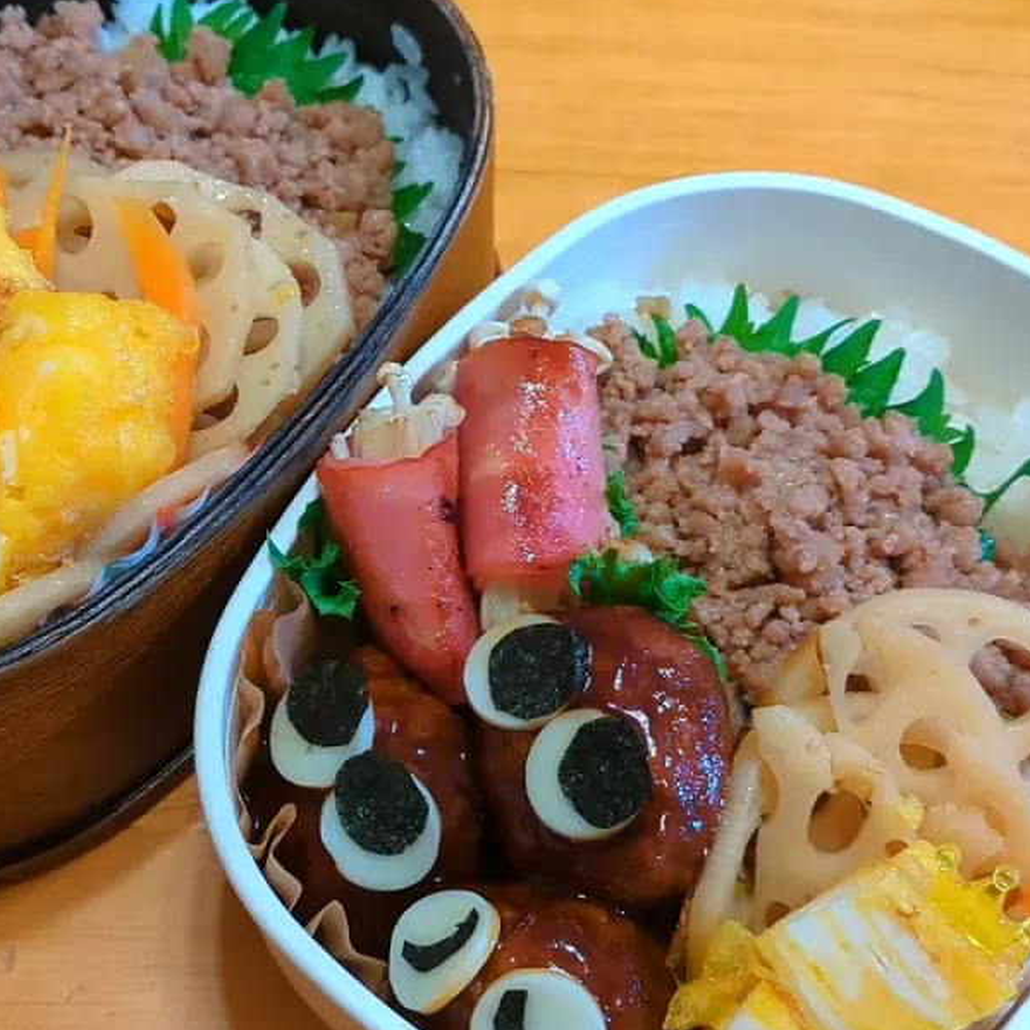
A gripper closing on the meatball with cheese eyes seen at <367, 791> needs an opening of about 40 millimeters.
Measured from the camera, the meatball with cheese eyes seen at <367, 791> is 317 millimeters away.
